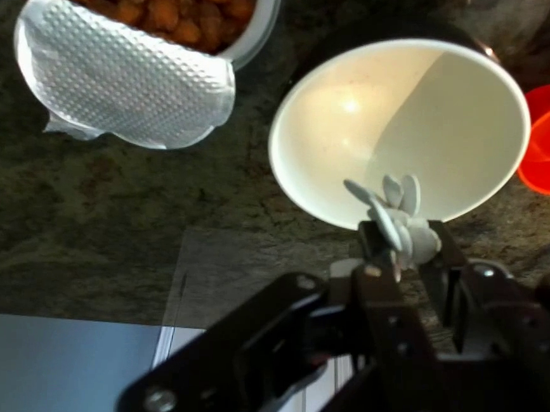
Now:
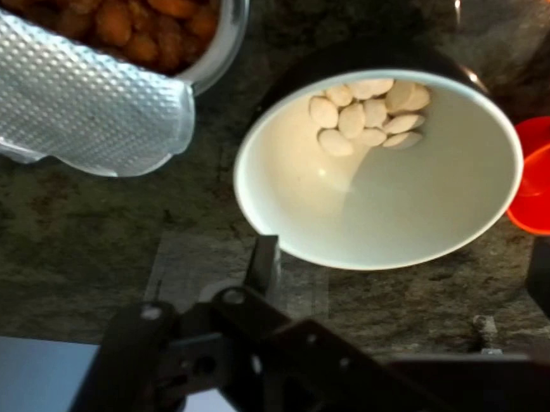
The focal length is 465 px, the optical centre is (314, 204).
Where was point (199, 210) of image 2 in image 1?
[231, 187]
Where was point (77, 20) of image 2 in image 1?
[133, 9]
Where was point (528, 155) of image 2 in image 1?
[536, 119]
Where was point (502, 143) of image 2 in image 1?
[509, 105]
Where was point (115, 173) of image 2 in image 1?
[164, 146]
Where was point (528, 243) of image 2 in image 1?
[543, 210]
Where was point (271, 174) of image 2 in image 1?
[300, 145]
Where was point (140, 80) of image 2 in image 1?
[188, 59]
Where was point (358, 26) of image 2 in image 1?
[375, 6]
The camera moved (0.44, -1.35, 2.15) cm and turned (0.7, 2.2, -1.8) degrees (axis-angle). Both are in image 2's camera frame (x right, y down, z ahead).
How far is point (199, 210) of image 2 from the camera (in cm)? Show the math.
In image 1: (231, 187)
Lens distortion: small
With the camera's turn undone = (231, 187) rotated by (-0.7, -2.2, 1.8) degrees = (213, 190)
Disparity in y = 190 - 210 = -20 px
Pixels from centre = 190 - 204 = -14 px
Depth = (focal length × move down - pixels from centre × move ahead) / disparity = (465 × (-1.35) - (-14) × 2.15) / (-20) = (-627.75 - (-30.1)) / (-20) = -597.65 / (-20) = 29.9 cm
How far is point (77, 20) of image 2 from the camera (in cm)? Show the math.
In image 1: (133, 9)
Lens distortion: small
With the camera's turn undone = (133, 9) rotated by (-0.7, -2.2, 1.8) degrees = (119, 7)
Disparity in x = 119 - 77 = 42 px
Pixels from centre = 119 - 314 = -195 px
Depth = (focal length × move right - pixels from centre × move ahead) / disparity = (465 × 0.44 - (-195) × 2.15) / 42 = (204.6 - (-419.25)) / 42 = 623.85 / 42 = 14.9 cm
